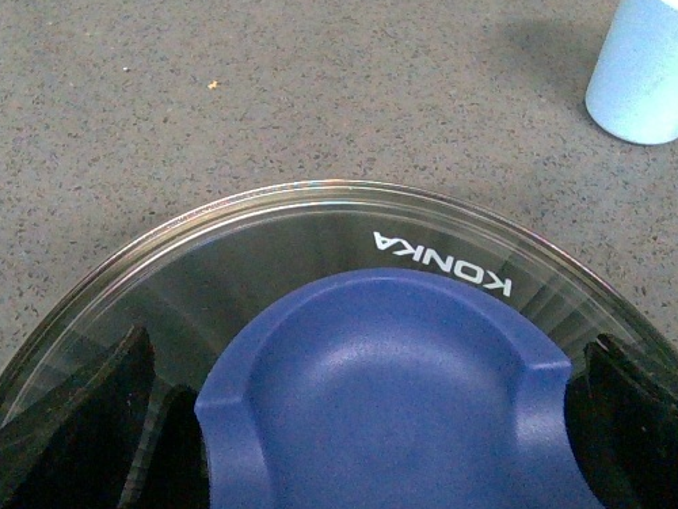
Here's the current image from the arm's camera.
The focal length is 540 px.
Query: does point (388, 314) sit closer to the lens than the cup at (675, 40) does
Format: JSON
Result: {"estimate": true}
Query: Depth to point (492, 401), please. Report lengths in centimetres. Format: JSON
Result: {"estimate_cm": 8.3}
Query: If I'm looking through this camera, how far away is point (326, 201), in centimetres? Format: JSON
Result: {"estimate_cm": 15.3}
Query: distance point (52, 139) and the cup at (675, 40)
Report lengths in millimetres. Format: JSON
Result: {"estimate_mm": 311}
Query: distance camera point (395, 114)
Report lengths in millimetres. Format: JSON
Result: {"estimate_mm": 307}
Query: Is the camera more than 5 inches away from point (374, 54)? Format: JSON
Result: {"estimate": true}
